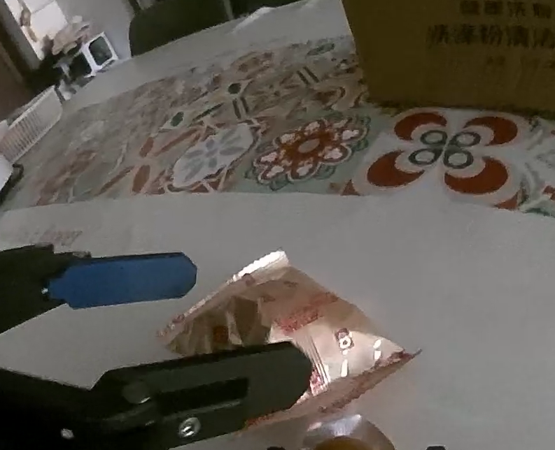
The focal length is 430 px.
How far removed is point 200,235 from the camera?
257 mm

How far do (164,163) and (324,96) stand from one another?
144 millimetres

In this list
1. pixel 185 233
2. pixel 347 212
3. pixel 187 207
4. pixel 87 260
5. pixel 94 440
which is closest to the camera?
pixel 94 440

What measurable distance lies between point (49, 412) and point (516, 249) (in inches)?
6.78

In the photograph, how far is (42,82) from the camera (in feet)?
6.971

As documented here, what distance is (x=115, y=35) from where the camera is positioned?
205.8cm

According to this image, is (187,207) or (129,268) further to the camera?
(187,207)

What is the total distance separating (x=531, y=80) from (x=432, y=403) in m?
0.197

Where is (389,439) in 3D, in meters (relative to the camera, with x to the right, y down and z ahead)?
(0.036, 0.069, 0.124)

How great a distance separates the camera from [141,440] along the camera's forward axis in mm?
69

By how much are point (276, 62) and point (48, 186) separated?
31.9 cm

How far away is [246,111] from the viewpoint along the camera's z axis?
0.379m

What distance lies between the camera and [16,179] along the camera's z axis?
2.214 feet

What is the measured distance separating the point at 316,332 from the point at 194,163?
0.234m

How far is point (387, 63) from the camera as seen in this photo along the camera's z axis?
262 mm

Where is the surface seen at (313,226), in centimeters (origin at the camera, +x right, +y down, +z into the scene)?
(1.8, 0.1, 22.0)

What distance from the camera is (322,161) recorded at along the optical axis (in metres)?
0.263

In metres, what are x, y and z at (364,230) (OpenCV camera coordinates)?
(0.041, 0.002, 0.203)

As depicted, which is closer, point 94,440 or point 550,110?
point 94,440

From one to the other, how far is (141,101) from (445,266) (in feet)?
1.786

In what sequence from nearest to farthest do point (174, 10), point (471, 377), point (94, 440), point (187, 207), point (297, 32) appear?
1. point (94, 440)
2. point (471, 377)
3. point (187, 207)
4. point (297, 32)
5. point (174, 10)

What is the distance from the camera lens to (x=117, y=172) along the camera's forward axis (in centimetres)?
40.8

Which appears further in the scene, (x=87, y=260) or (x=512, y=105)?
(x=512, y=105)
